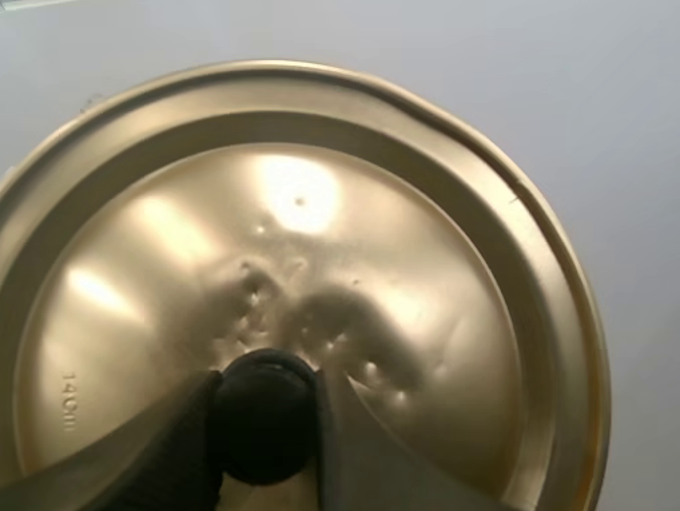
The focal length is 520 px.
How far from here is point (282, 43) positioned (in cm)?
36.4

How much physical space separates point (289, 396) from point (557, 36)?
426 mm

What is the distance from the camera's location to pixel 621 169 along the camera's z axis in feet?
1.551

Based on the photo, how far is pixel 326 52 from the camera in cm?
37.4

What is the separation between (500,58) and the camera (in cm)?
41.8

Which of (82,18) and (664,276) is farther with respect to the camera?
(664,276)

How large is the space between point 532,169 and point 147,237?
1.225 ft

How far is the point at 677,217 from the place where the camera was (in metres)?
0.497

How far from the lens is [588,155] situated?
0.461 m

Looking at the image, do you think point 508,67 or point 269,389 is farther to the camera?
point 508,67

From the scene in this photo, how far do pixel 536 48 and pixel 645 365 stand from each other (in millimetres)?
318

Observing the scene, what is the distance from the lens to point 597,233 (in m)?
0.475

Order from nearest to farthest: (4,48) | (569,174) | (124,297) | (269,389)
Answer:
(269,389)
(124,297)
(4,48)
(569,174)

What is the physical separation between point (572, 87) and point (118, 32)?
359mm

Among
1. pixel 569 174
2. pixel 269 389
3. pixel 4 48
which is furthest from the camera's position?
pixel 569 174

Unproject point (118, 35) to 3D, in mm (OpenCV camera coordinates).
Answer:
(-144, -143, 334)

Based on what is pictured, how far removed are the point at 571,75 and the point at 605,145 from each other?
7.1 centimetres

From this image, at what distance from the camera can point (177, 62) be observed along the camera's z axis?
1.128 ft

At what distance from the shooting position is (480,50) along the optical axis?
1.351 ft

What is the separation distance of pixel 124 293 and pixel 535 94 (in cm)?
39.0

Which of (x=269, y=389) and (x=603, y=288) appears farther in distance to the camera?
(x=603, y=288)

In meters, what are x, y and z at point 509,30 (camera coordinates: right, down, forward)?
(0.135, -0.179, 0.417)

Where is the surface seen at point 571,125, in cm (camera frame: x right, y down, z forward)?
(19.8, -11.2, 45.1)
